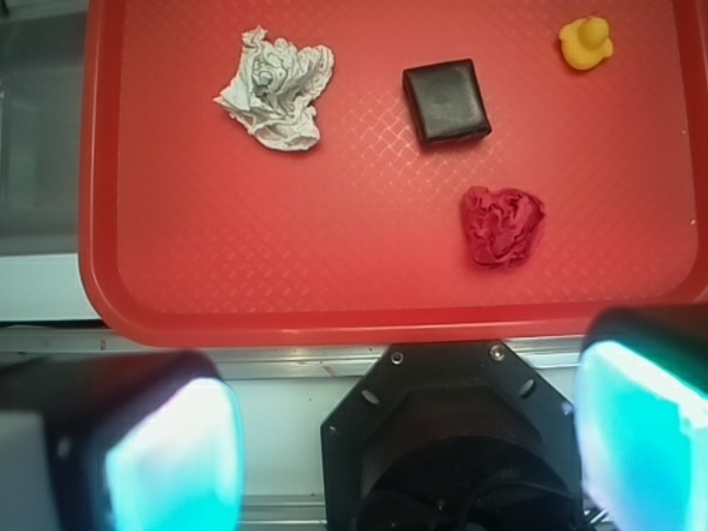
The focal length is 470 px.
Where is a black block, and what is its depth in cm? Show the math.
Pixel: (447, 103)
Opposite edges: (435, 64), (456, 140)
Apparent span = sqrt((456 - 435)**2 + (140 - 64)**2) = 79 px
True span ~ 4.6 cm
Depth = focal length * true span / apparent span = 470 * 4.6 / 79 = 27.4 cm
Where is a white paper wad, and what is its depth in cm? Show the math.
Pixel: (275, 88)
Opposite edges: (260, 143), (289, 43)
Apparent span = sqrt((289 - 260)**2 + (143 - 43)**2) = 104 px
True span ~ 6.1 cm
Depth = focal length * true span / apparent span = 470 * 6.1 / 104 = 27.6 cm
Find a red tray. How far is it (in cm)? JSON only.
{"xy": [124, 278], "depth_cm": 27.0}
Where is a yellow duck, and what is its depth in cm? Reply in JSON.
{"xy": [587, 43], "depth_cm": 27.5}
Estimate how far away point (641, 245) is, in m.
0.287
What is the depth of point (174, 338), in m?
0.259
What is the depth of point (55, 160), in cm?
27.7
